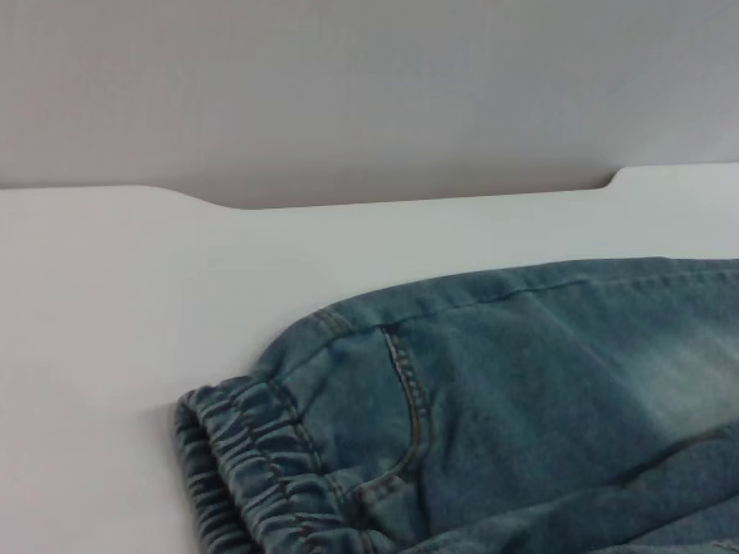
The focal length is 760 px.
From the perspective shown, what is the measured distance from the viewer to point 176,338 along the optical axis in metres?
0.350

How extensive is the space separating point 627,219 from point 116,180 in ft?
1.167

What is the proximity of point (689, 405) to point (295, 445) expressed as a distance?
0.755ft

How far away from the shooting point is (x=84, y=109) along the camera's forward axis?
1.186 feet

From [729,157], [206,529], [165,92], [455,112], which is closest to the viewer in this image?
[206,529]

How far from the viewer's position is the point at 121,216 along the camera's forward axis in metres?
0.393

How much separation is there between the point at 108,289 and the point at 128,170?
76 mm

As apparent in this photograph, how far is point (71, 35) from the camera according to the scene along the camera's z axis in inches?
13.01

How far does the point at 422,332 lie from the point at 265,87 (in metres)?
0.150

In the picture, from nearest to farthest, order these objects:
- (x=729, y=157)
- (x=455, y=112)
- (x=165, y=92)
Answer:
(x=165, y=92)
(x=455, y=112)
(x=729, y=157)

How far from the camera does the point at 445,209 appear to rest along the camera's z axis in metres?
0.492

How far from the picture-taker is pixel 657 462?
38.1 centimetres

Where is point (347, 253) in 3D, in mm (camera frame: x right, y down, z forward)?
(-12, -13, 430)

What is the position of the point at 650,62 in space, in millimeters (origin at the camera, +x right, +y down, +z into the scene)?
(189, -145, 525)

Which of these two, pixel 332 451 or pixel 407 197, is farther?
pixel 407 197

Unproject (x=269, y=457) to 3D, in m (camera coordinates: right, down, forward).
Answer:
(-0.040, 0.073, 0.306)

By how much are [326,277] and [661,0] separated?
27.4 cm

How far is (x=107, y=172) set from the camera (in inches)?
15.59

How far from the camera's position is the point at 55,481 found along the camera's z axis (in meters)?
0.286

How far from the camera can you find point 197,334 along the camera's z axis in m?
0.355

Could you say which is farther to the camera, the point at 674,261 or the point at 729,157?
the point at 729,157

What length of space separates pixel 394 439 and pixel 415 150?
0.209 metres

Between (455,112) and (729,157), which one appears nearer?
(455,112)
